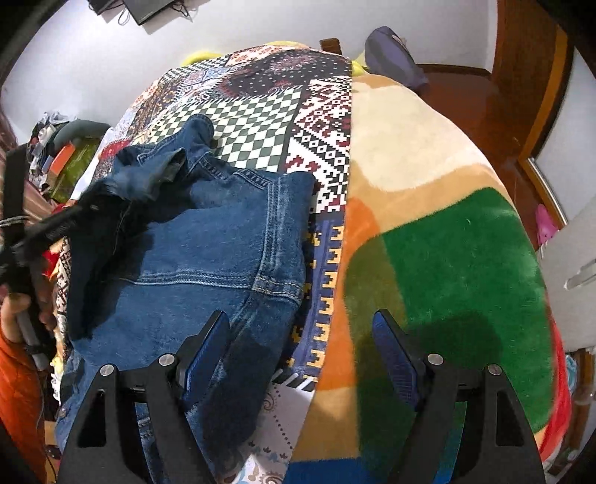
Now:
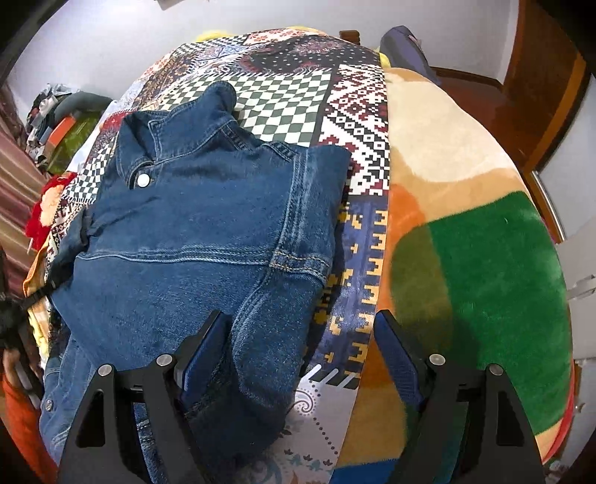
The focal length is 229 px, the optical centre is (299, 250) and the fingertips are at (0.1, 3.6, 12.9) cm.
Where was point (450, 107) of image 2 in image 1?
[415, 109]
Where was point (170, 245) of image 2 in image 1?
[167, 269]
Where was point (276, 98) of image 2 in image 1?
[251, 122]
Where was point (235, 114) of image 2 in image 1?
[213, 143]
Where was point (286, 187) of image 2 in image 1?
[261, 217]
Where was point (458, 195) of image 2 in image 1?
[415, 201]
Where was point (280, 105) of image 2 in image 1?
[253, 130]
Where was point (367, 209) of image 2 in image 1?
[325, 226]
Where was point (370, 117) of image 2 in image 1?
[332, 132]
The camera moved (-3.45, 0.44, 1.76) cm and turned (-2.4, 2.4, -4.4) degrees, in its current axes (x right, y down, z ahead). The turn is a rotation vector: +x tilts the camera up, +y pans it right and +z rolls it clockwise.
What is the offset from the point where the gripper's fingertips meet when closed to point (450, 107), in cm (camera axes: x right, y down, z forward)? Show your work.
Same point in image 1: (415, 109)
Lens distortion: too large to triangulate
Depth by eye ~ 18.1 cm
Right of the camera ~ 17.2 cm
Down from the camera ~ -16.4 cm
Offset = (right, down, depth) - fingertips = (17.2, -16.4, 18.1) - (0.1, 3.6, 12.9) = (17.1, -20.0, 5.2) cm
Is that point where the fingertips would close? no
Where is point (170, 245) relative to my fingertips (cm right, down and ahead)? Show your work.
Same point in image 1: (167, 269)
Lens distortion: too large to triangulate
Depth by eye ~ 15.7 cm
Right of the camera ~ -10.0 cm
Down from the camera ~ -0.4 cm
Offset = (right, down, depth) - fingertips = (-10.0, -0.4, 15.7) - (0.1, 3.6, 12.9) = (-10.1, -4.0, 2.8) cm
Is that point where the fingertips would close? no
